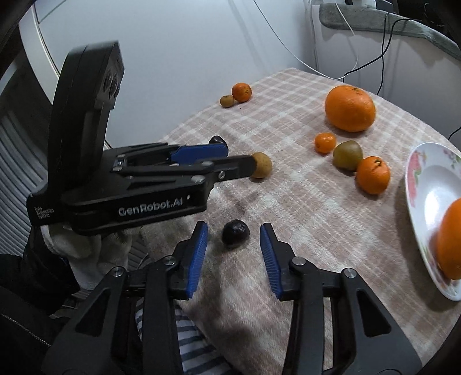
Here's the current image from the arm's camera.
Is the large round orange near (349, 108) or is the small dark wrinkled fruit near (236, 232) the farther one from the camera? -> the large round orange
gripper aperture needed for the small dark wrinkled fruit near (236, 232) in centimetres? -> 2.4cm
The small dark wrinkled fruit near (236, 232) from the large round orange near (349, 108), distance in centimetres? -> 19.3cm
